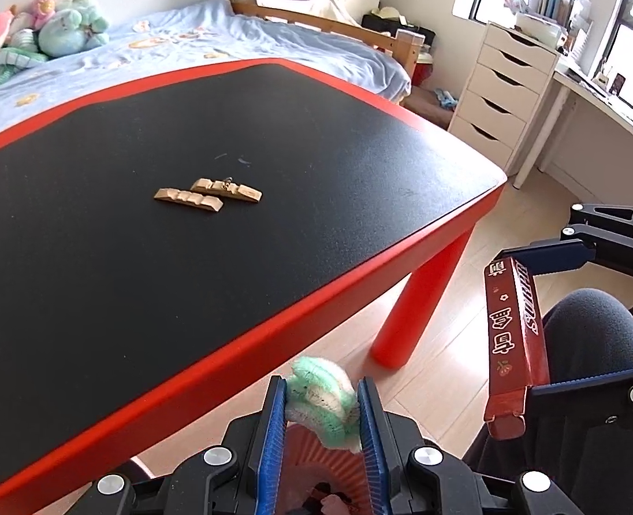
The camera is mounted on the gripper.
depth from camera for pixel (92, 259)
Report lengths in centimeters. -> around 21.7 cm
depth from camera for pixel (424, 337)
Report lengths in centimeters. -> around 78.9 cm
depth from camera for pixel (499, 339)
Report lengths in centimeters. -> around 13.1 cm
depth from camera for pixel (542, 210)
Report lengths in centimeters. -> around 137.9 cm
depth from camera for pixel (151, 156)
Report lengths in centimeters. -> around 31.6 cm
